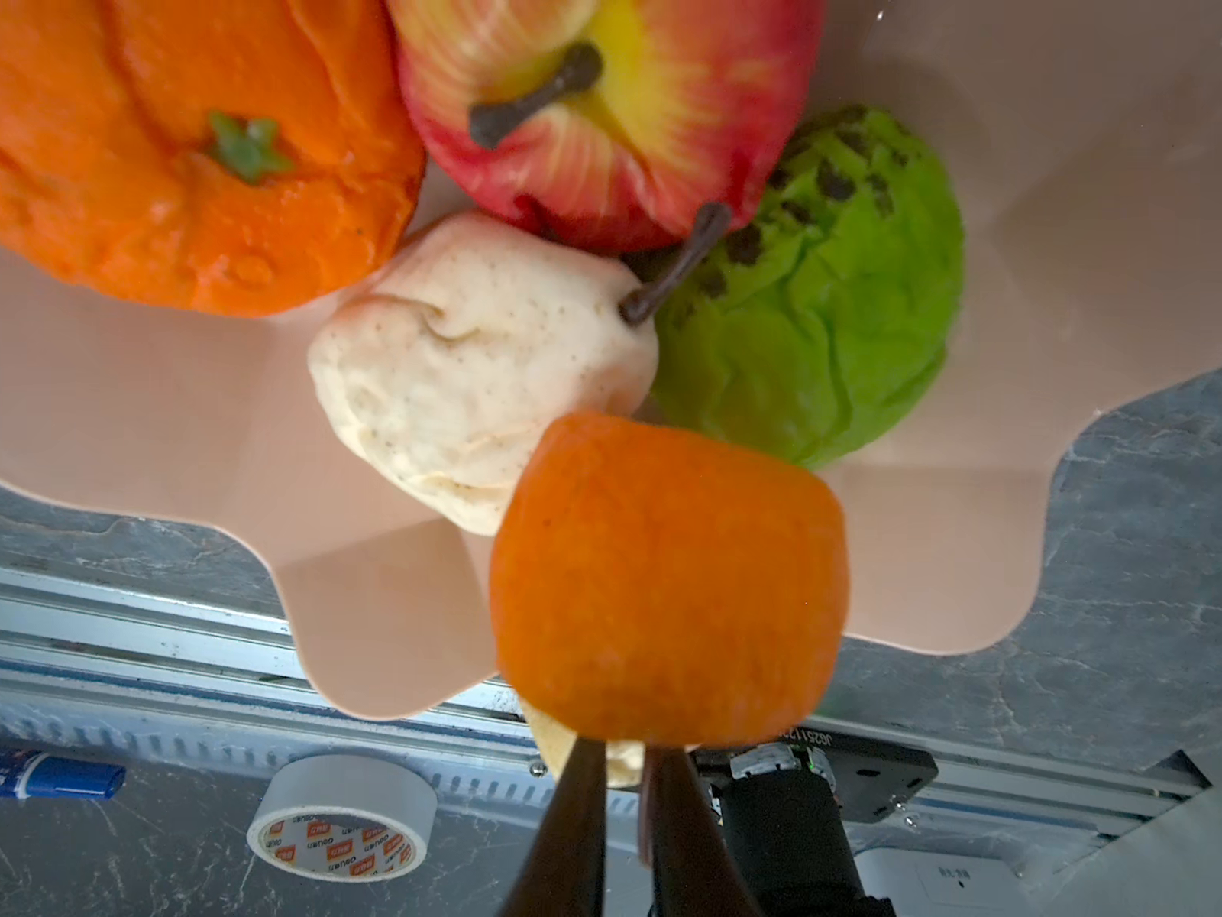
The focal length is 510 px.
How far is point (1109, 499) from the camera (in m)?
0.21
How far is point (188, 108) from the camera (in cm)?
6.1
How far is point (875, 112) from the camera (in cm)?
9.7
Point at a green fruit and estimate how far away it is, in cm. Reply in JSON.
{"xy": [825, 302], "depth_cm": 9.0}
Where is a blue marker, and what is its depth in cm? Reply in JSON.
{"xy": [25, 774], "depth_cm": 24.8}
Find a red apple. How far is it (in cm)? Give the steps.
Position in the image: (611, 104)
Opposite edges: (413, 125), (794, 125)
Span in the image = 794 - 413 = 381 px
Physical span ≈ 5.4 cm
Distance = focal length * physical span / span in the image = 510 * 5.4 / 381 = 7.2 cm
